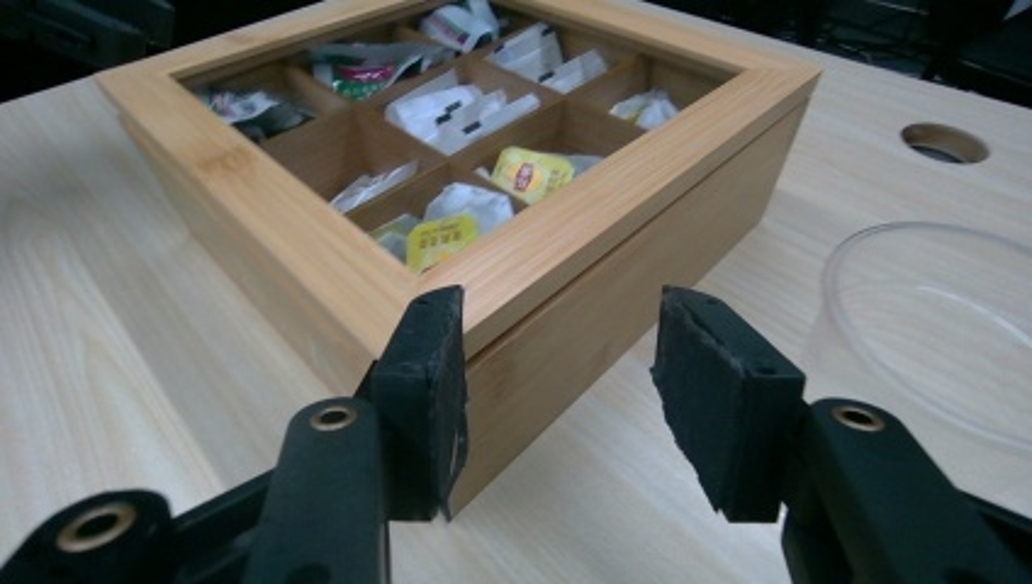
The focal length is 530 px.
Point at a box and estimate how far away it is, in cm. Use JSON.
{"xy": [563, 273], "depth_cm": 15.1}
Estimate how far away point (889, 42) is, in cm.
184.3
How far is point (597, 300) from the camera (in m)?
0.182
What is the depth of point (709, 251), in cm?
25.2
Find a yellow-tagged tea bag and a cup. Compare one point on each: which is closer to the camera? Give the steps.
Yellow-tagged tea bag: pixel (439, 237), depth ≈ 18.5 cm
Cup: pixel (918, 346), depth ≈ 15.6 cm
Compare the depths: 15.6 < 18.5
Closer to the camera: cup
